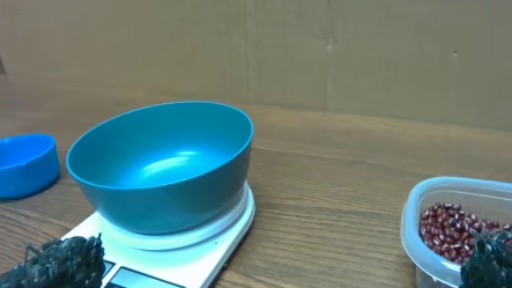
1. Does the bowl seen at (156, 163) have a width below 7 centimetres?
Nope.
2. In the image, to move the bowl seen at (156, 163) to the white square scale seen at (161, 267), is the direction down or up?
Down.
3. Should the white square scale seen at (161, 267) go left or right if it is to be horizontally centred in this photo?
Right.
4. Does the bowl seen at (156, 163) have to move left or right to be centred horizontally in the picture?
Right.
